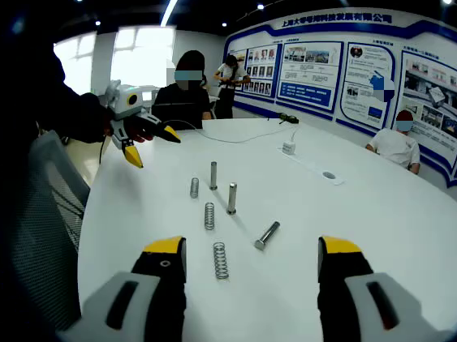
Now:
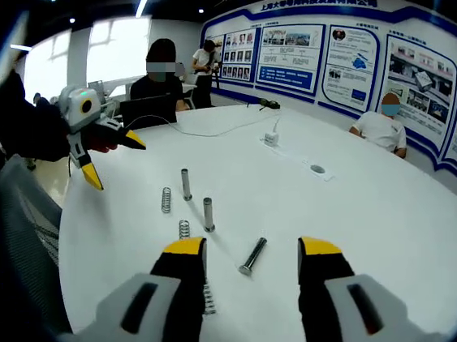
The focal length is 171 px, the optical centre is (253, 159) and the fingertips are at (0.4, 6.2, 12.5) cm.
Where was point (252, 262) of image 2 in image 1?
[266, 238]
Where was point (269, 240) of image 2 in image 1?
[281, 225]
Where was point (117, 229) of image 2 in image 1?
[146, 205]
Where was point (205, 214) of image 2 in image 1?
[229, 199]
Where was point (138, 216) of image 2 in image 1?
[167, 198]
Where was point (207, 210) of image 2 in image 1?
[232, 193]
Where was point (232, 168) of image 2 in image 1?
[253, 169]
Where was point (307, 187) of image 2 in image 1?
[318, 189]
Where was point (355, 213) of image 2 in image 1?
[361, 213]
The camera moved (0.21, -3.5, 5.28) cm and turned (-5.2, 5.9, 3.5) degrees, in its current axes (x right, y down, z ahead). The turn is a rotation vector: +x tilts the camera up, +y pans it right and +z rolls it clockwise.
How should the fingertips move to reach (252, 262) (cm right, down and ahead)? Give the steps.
In image 1: (266, 238)
Lens distortion: too large to triangulate
Depth ≈ 18.2 cm
Right of the camera ≈ 0.0 cm
Down from the camera ≈ 12.7 cm
From the fingertips = (right, down, depth) - fingertips = (0.0, 12.7, 18.2) - (0.4, 6.2, 12.5) = (-0.4, 6.5, 5.7) cm
Between the fingers? no
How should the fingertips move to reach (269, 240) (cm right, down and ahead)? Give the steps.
In image 1: (281, 225)
Lens distortion: too large to triangulate
Depth ≈ 22.7 cm
Right of the camera ≈ 2.3 cm
Down from the camera ≈ 11.8 cm
From the fingertips = (right, down, depth) - fingertips = (2.3, 11.8, 22.7) - (0.4, 6.2, 12.5) = (1.9, 5.6, 10.2) cm
Between the fingers? no
